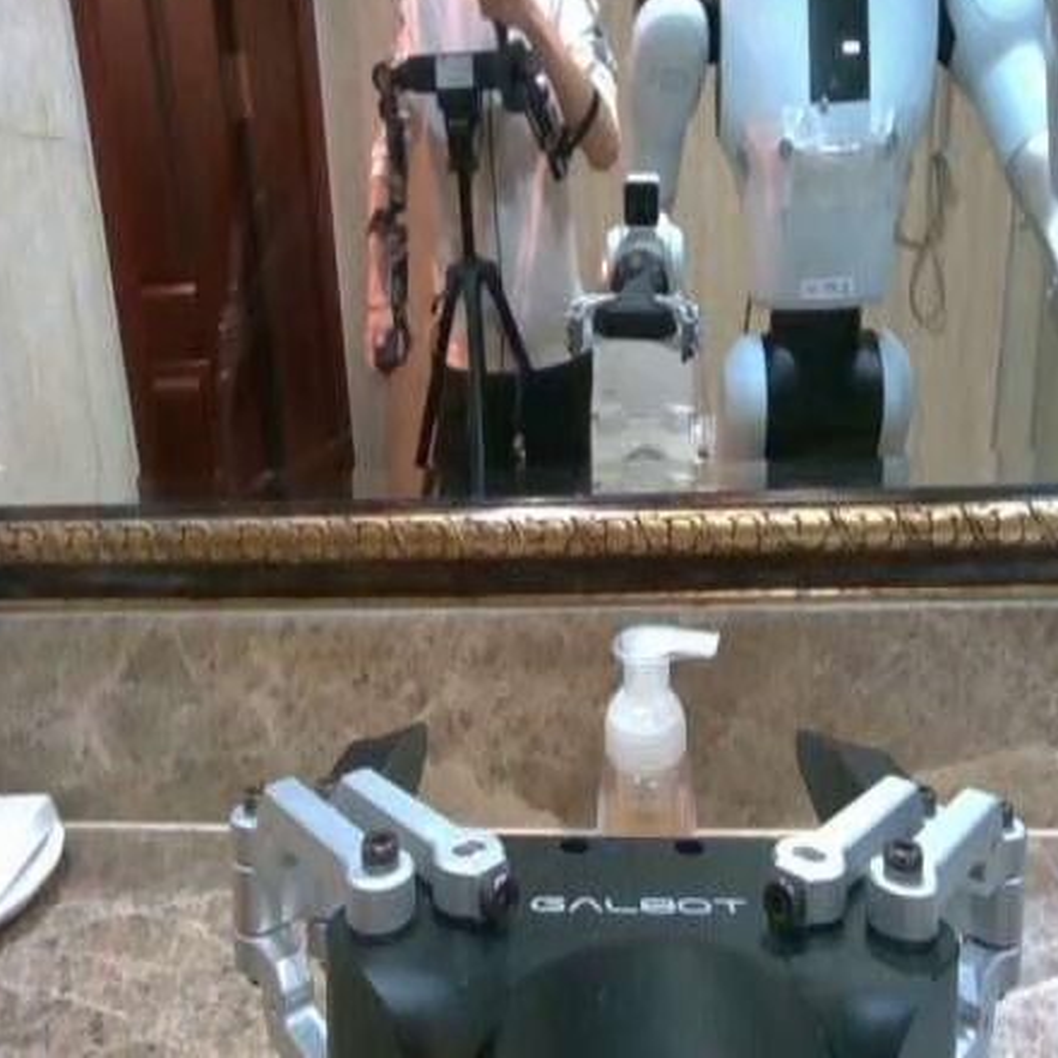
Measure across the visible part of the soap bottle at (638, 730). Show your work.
Physical size ≈ 4.1 cm
Edge pixels: (605, 726), (686, 736)
Size in the image = √((686 - 605)² + (736 - 726)²) = 82 px
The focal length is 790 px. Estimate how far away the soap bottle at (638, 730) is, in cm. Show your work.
Distance = focal length · physical size / size in the image = 790 · 4.1 / 82 = 39.5 cm
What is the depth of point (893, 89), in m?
0.945
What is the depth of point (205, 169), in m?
1.693
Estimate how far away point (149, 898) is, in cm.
49.8
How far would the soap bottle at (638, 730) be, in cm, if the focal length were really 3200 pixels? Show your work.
Distance = focal length · physical size / size in the image = 3200 · 4.1 / 82 = 160.0 cm
